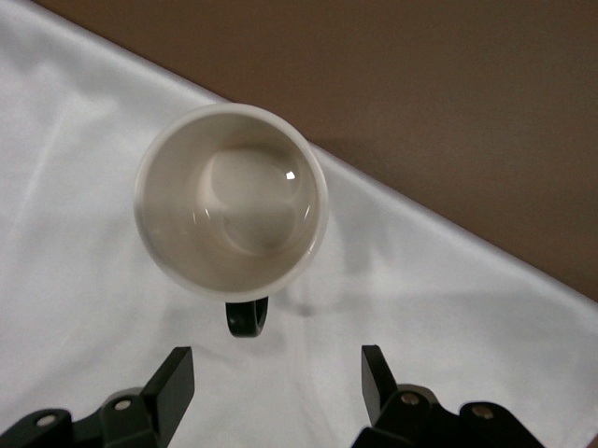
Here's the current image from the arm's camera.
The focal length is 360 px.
### How far off are the gripper fingertips from the cloth near (277, 359)? I need it in m.
0.107

